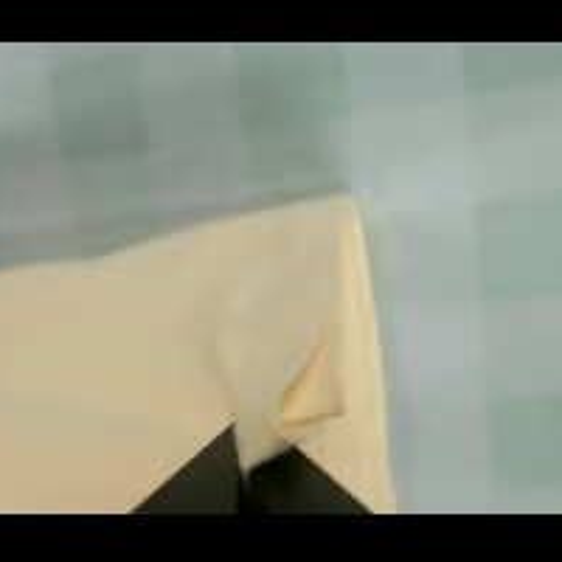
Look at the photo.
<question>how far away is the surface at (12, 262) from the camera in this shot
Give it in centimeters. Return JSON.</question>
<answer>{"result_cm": 28}</answer>
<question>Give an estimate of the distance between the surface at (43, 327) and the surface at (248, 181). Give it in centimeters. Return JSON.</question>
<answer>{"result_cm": 11}</answer>
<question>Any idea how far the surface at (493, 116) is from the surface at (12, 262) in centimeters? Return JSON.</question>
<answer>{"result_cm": 20}</answer>
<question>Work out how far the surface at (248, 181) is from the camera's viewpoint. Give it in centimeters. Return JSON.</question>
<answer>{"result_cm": 26}</answer>
